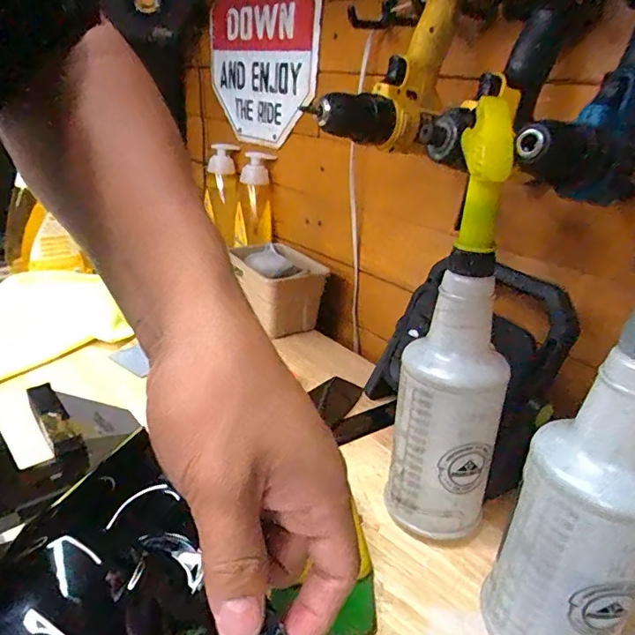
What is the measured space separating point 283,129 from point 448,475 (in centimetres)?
62.7

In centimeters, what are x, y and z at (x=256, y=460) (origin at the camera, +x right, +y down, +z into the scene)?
(-2.2, 5.1, 17.2)

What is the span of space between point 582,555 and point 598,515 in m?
0.031

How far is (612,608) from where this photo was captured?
0.287 meters

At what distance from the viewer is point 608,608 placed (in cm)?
28.8

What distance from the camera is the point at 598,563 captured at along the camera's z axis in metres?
0.275

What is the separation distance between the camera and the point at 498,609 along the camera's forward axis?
33.4cm

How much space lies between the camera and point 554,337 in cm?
43.2

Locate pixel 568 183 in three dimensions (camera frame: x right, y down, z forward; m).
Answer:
(0.185, -0.099, 0.361)

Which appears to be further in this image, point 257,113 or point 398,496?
point 257,113

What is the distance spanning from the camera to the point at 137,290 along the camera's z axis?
21.6 cm

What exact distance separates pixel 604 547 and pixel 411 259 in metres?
0.439

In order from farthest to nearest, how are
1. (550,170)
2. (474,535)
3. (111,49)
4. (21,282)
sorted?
(21,282) → (474,535) → (550,170) → (111,49)

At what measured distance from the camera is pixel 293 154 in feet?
2.632

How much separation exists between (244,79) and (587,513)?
0.830 metres

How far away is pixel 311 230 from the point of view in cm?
79.6

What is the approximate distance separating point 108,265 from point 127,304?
29mm

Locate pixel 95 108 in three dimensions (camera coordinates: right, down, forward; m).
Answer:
(-0.117, -0.111, 0.258)

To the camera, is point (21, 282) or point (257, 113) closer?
point (21, 282)

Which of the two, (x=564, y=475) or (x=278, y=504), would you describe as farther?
(x=564, y=475)

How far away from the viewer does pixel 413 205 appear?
635 millimetres

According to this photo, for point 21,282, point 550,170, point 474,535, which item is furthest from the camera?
point 21,282

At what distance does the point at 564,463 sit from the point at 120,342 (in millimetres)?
571
